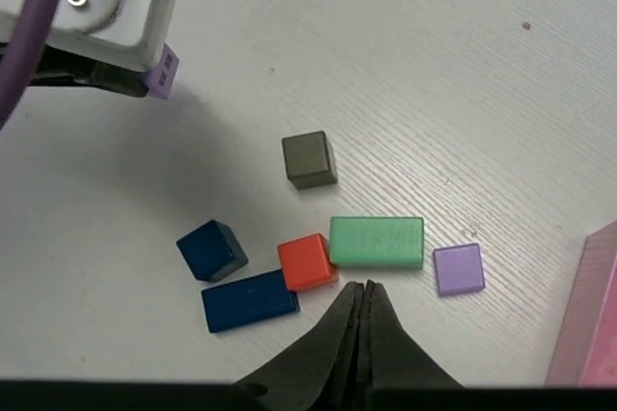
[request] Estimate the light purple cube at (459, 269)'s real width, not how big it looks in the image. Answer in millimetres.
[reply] 31 millimetres
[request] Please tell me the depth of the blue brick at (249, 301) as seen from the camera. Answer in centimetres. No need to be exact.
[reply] 34 centimetres
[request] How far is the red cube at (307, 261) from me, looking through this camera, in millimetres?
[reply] 328 millimetres
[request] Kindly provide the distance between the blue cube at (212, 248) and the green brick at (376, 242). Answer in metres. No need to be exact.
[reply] 0.11 metres
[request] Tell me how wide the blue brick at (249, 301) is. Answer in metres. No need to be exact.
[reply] 0.03 metres
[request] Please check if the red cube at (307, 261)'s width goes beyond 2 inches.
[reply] nope
